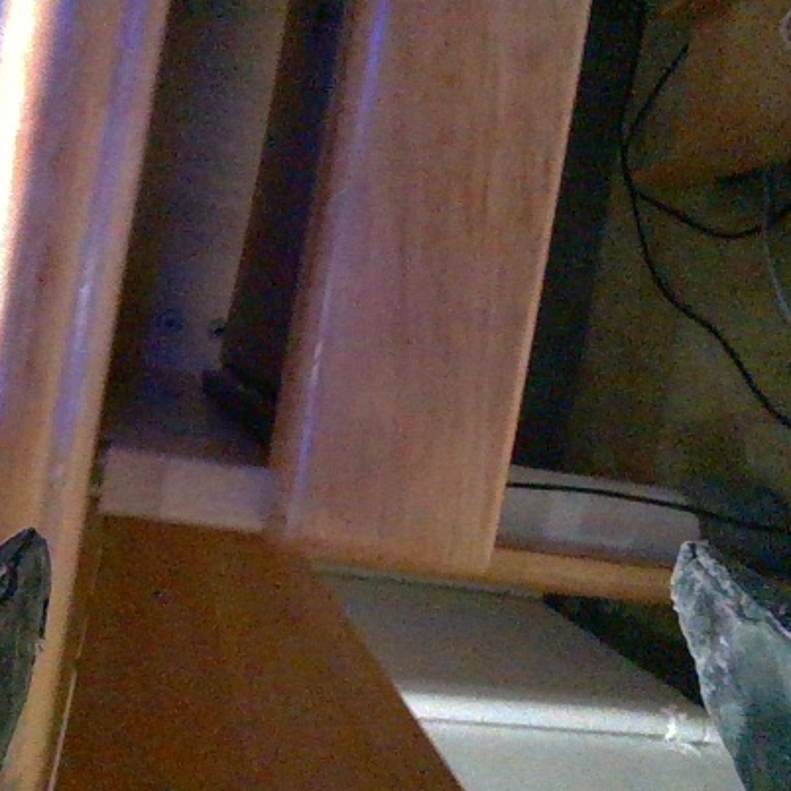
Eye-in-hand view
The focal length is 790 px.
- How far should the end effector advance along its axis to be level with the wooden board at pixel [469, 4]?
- 8.1 cm
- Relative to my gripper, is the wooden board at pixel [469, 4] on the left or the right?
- right
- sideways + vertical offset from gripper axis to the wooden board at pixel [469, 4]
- right: 2.4 cm, up: 6.0 cm
